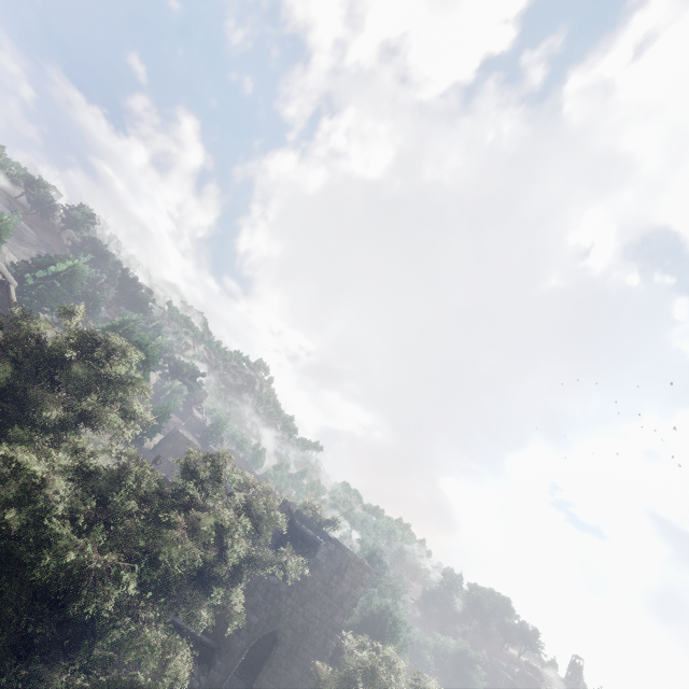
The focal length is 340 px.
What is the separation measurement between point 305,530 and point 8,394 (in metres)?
17.5

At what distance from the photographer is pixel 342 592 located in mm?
22203

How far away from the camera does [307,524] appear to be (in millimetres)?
27438

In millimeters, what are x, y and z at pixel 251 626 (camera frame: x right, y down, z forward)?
(-5275, 15948, 19516)

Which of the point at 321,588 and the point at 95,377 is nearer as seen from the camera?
the point at 95,377

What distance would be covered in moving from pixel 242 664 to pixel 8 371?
24.3 m

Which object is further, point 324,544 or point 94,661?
point 324,544

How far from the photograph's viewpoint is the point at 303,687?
20172 mm

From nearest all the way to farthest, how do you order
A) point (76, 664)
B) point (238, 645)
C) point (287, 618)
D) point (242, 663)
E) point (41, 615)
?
1. point (76, 664)
2. point (41, 615)
3. point (238, 645)
4. point (287, 618)
5. point (242, 663)

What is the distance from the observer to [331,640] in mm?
21297

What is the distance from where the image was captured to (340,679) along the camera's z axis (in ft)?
51.7

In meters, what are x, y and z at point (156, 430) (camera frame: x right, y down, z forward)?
(-20.77, 9.46, 38.09)

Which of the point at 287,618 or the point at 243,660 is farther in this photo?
the point at 243,660

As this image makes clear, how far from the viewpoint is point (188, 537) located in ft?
32.9

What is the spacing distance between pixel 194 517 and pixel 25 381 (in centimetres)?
913

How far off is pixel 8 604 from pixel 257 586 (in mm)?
16747

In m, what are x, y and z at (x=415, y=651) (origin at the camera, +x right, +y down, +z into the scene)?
(15.16, 66.08, 74.06)

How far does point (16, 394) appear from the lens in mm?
12672

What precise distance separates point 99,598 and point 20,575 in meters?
1.88

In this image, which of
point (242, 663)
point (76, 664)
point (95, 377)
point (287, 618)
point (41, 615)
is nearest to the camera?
point (76, 664)

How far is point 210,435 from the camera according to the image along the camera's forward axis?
76.2m

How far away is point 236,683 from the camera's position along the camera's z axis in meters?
21.3

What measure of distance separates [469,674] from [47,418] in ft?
310
